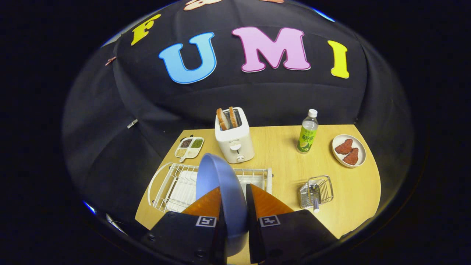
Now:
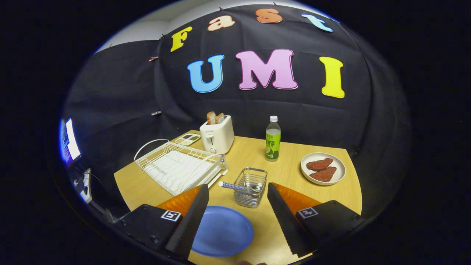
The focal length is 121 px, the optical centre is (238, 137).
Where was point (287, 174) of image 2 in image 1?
[324, 164]
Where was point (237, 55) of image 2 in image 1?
[233, 31]
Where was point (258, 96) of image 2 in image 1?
[266, 79]
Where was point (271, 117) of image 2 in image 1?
[310, 112]
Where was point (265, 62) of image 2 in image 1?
[273, 40]
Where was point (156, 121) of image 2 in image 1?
[136, 132]
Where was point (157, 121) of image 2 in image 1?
[137, 132]
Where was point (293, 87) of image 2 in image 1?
[306, 68]
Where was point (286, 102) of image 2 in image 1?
[299, 84]
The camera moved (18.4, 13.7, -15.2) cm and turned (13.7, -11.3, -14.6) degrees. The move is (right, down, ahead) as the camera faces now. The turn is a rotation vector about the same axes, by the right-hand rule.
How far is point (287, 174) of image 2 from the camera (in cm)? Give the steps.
Match in image 1: (324, 164)
Lens distortion: too large to triangulate
Estimated depth ≈ 40.6 cm
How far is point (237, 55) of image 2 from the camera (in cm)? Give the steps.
Match in image 1: (233, 31)
Lens distortion: too large to triangulate
Estimated depth ≈ 58.0 cm
